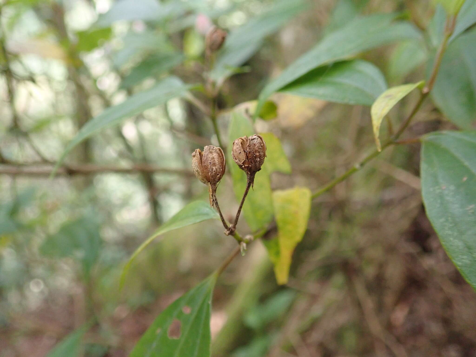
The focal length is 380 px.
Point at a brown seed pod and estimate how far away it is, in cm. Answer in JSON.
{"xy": [249, 153], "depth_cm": 7.5}
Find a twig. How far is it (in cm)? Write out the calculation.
Location: (406, 122)
Edges: (315, 197), (455, 14)
Span in the image = √((455 − 315)² + (197 − 14)²) = 230 px
Actual span ≈ 5.9 cm
Distance = focal length × actual span / span in the image = 380 × 5.9 / 230 = 9.7 cm
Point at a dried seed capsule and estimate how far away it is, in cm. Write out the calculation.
Location: (209, 167)
Edges: (206, 146), (213, 204)
Span in the image = √((213 − 206)² + (204 − 146)²) = 58 px
Actual span ≈ 1.2 cm
Distance = focal length × actual span / span in the image = 380 × 1.2 / 58 = 7.9 cm
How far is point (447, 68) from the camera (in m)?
0.123
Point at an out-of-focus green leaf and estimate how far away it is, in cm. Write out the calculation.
Location: (343, 46)
Edges: (259, 95), (406, 22)
Span in the image = √((406 − 259)² + (95 − 22)²) = 164 px
Actual span ≈ 4.8 cm
Distance = focal length × actual span / span in the image = 380 × 4.8 / 164 = 11.1 cm
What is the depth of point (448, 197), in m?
0.083
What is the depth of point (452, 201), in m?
0.082
